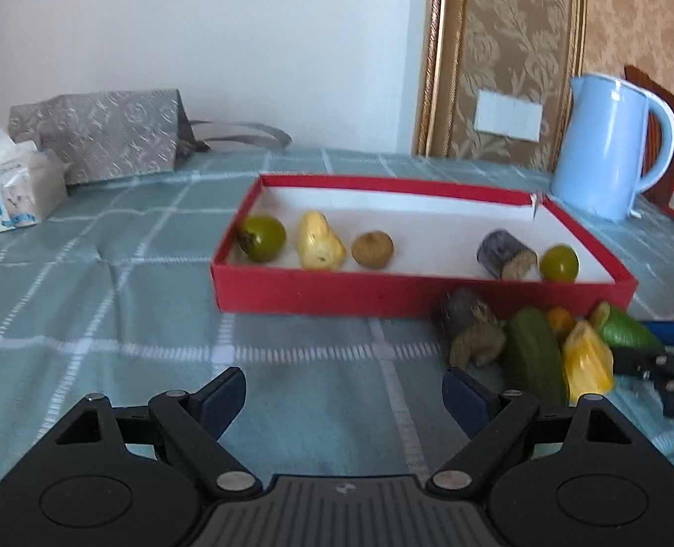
Prompt: What's the z-distance of the surface at (460, 131) from the camera, in cm? No need to be exact. Write numbers in words.
Response: seventy centimetres

Prompt: The surface at (163, 40) is how far from the camera, in cm? No need to be exact. Write numbers in words.
Response: sixty centimetres

Prompt: Looking at this photo, what's the depth of the surface at (534, 7), in cm? No need to be exact. Write numbers in words.
Response: fifty-six centimetres

Prompt: Distance, the surface at (534, 7) to the surface at (163, 40), in cm? No need to be exact. Write numbers in words.
Response: eighty centimetres

Prompt: The surface at (90, 489): more than 2 centimetres from the lens or not? True or false?
Response: true

Prompt: What's the camera depth reading for the surface at (335, 269), in cm? No need to be exact. Write numbers in words.
Response: twenty-seven centimetres

Prompt: the depth at the surface at (421, 413), in cm? No need to be exact. Write numbers in words.
Response: seventeen centimetres

